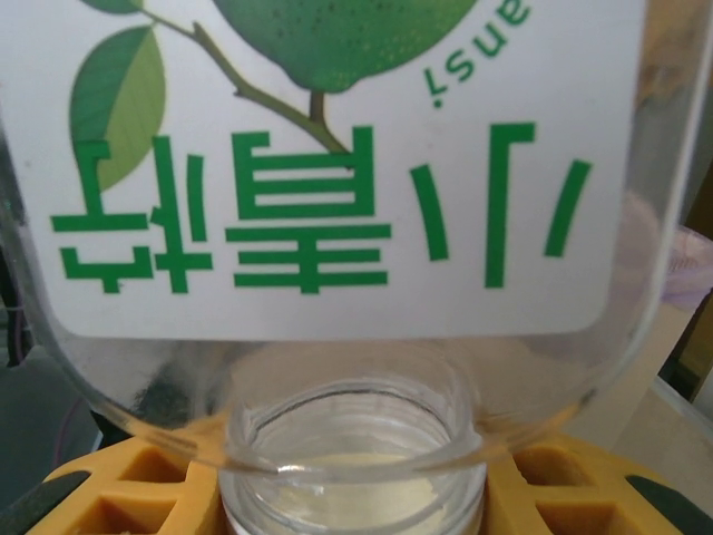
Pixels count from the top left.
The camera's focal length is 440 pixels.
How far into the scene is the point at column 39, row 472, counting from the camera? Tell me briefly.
The depth of the point at column 39, row 472 is 549 millimetres.
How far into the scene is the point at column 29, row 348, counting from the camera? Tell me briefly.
The depth of the point at column 29, row 348 is 661 millimetres.
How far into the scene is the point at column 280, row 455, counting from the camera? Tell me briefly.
The depth of the point at column 280, row 455 is 62 millimetres.
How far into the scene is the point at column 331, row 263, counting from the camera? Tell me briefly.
The depth of the point at column 331, row 263 is 51 millimetres.
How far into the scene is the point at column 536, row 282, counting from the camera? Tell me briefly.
The depth of the point at column 536, row 282 is 51 millimetres.
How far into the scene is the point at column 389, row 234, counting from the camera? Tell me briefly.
The depth of the point at column 389, row 234 is 50 millimetres.
